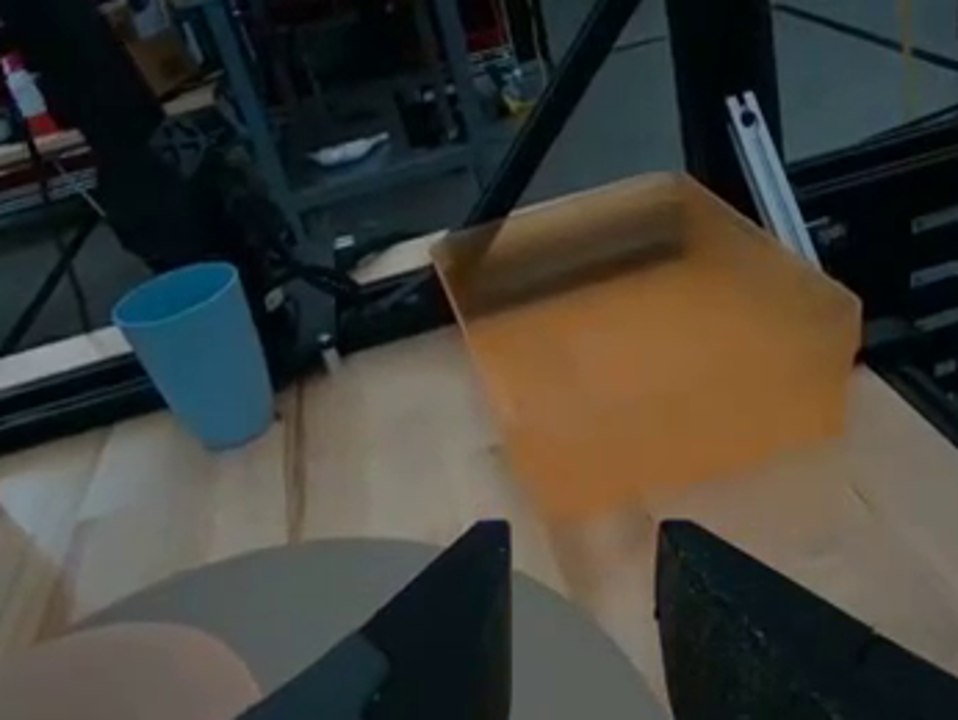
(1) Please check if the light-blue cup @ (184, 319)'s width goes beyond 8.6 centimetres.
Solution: no
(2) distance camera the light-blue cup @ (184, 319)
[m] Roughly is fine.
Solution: 0.53 metres
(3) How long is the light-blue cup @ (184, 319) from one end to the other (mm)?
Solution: 119 millimetres
